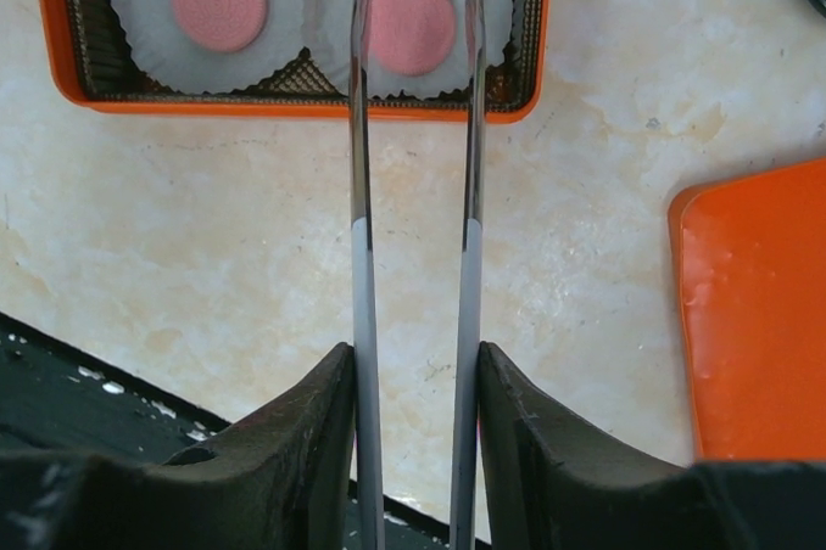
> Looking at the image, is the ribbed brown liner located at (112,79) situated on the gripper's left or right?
For the ribbed brown liner located at (112,79), it's left.
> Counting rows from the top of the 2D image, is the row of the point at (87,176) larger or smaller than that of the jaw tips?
The row number is smaller for the point at (87,176).
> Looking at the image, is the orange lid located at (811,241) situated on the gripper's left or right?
For the orange lid located at (811,241), it's right.
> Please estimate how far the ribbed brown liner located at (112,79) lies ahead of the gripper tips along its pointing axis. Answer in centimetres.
Still 14.2 centimetres.
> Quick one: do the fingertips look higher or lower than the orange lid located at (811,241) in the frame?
In the frame, the fingertips appear lower than the orange lid located at (811,241).
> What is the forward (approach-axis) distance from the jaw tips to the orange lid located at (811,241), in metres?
Approximately 0.115 metres.
